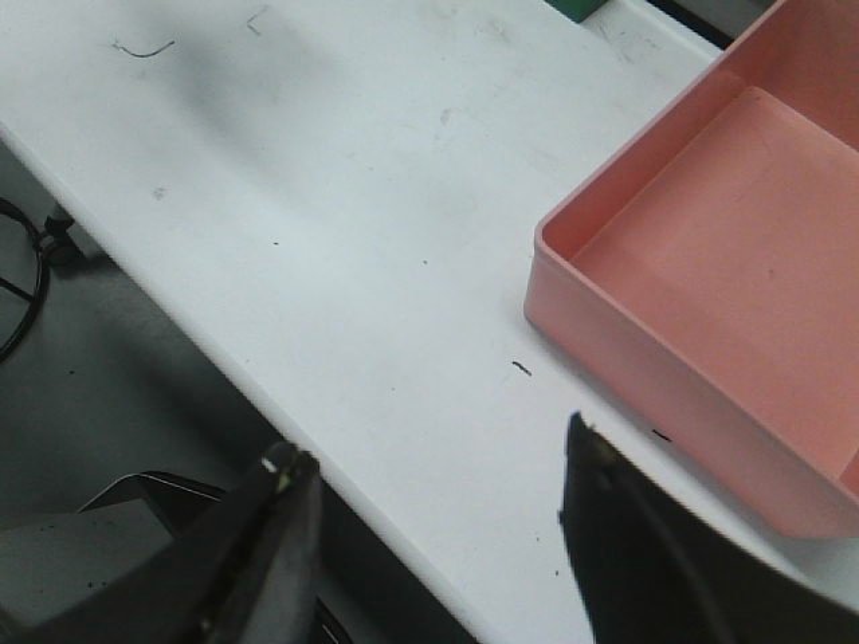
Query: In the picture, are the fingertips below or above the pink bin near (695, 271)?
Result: below
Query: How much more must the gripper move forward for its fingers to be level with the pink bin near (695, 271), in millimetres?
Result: 355 millimetres
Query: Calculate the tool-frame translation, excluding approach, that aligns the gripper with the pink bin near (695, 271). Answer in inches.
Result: 7.4 inches to the right, 2.8 inches down
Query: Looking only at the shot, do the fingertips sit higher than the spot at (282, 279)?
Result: no
